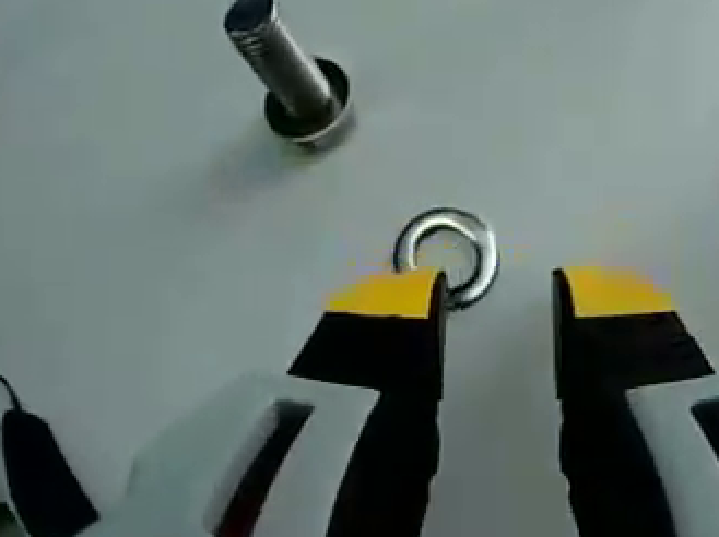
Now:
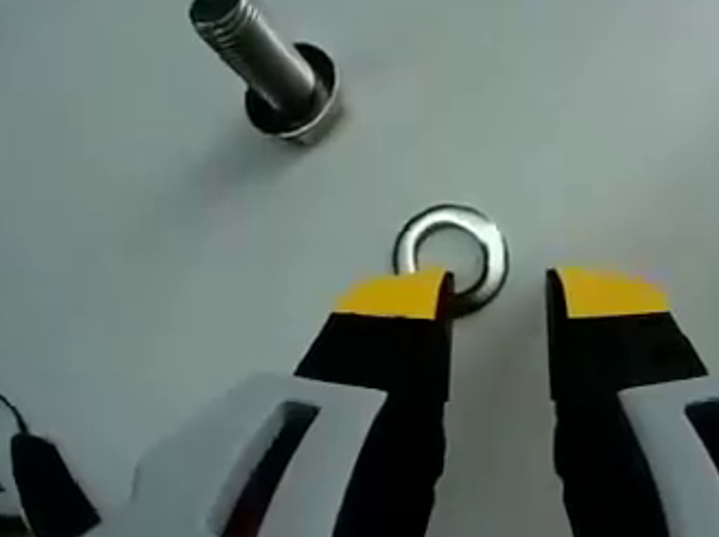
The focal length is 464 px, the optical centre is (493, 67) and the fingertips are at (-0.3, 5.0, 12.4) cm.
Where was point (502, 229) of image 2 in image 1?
[494, 233]
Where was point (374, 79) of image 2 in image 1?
[382, 94]
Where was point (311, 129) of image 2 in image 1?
[324, 136]
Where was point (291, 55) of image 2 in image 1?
[311, 67]
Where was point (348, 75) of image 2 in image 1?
[360, 91]
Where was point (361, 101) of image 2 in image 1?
[370, 114]
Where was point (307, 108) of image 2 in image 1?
[321, 115]
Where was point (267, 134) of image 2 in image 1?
[283, 137]
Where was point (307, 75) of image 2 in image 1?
[323, 86]
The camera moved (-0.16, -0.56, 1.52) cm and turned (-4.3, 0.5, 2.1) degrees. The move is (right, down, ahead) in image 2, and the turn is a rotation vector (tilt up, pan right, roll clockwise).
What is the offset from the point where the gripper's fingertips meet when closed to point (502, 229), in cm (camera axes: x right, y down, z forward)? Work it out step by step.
Same point in image 1: (494, 233)
Lens distortion: small
With the camera's turn undone = (494, 233) rotated by (4.3, -0.5, -2.1) degrees = (495, 195)
Disparity in y = 195 − 229 = -34 px
Pixels from centre = 195 − 67 = 128 px
Depth = (focal length × move down − pixels from centre × move ahead) / disparity = (464 × (-0.56) − 128 × 1.52) / (-34) = (-259.84 − 194.56) / (-34) = -454.4 / (-34) = 13.4 cm
Right of the camera ≈ 0.3 cm
Down from the camera ≈ 4.9 cm
Offset = (right, down, depth) − fingertips = (0.3, 4.9, 13.4) − (-0.3, 5.0, 12.4) = (0.6, -0.1, 1.0) cm
If I closed now, would that point be between the fingertips? maybe
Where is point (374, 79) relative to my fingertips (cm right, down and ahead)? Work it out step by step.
Same point in image 1: (382, 94)
Lens distortion: small
With the camera's turn undone = (382, 94) rotated by (4.3, -0.5, -2.1) degrees = (378, 63)
Disparity in y = 63 − 79 = -16 px
Pixels from centre = 63 − 67 = -4 px
Depth = (focal length × move down − pixels from centre × move ahead) / disparity = (464 × (-0.56) − (-4) × 1.52) / (-16) = (-259.84 − (-6.08)) / (-16) = -253.76 / (-16) = 15.9 cm
Right of the camera = (x − centre x) × depth / focal length = (374 − 493) × 15.9 / 464 = -4.1 cm
Down from the camera = (y − centre y) × depth / focal length = (79 − 67) × 15.9 / 464 = 0.4 cm
Offset = (right, down, depth) − fingertips = (-4.1, 0.4, 15.9) − (-0.3, 5.0, 12.4) = (-3.8, -4.6, 3.5) cm
If I closed now, would that point be between the fingertips? no
